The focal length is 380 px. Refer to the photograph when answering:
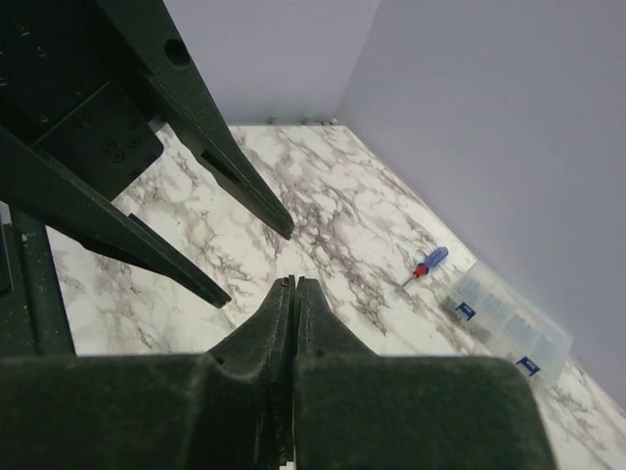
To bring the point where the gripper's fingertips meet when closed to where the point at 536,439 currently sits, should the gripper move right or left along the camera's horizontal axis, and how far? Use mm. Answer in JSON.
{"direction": "right", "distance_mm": 23}

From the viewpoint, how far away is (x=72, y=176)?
0.419 ft

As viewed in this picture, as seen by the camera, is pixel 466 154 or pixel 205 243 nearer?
pixel 205 243

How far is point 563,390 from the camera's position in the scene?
0.613 metres

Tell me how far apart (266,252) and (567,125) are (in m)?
0.534

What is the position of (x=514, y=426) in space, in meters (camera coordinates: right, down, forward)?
(0.015, 0.014, 0.029)

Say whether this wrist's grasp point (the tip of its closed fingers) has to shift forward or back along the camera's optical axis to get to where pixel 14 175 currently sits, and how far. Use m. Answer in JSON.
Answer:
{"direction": "back", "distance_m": 0.033}

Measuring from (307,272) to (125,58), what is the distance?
0.485 m

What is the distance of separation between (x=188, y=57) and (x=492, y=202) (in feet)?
2.399

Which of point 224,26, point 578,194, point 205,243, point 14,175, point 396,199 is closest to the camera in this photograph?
point 14,175

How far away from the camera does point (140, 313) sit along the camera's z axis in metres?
0.463

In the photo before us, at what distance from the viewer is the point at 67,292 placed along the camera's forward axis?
0.450 metres

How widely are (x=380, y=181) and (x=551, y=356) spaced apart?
18.88 inches

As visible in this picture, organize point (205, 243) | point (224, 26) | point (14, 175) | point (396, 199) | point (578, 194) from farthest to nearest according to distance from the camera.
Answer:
point (396, 199) → point (224, 26) → point (578, 194) → point (205, 243) → point (14, 175)

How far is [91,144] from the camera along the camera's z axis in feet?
0.510

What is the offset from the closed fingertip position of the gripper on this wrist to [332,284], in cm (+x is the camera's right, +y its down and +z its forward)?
(3.1, 5.4, 45.5)

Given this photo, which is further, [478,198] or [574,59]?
[478,198]

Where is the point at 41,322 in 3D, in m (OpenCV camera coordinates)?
(-0.306, 0.095, 0.423)

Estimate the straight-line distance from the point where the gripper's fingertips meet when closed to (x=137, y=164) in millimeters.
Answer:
100

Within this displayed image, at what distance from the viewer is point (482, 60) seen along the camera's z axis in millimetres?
715

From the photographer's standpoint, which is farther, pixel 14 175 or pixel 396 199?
pixel 396 199

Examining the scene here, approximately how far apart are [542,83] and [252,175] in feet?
2.229

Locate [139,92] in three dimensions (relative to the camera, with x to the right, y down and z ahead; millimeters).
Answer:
(-72, -59, 155)

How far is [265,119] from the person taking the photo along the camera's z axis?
945 millimetres

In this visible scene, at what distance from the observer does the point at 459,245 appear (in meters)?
0.805

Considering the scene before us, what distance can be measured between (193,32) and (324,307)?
2.488 ft

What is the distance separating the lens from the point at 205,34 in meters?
0.721
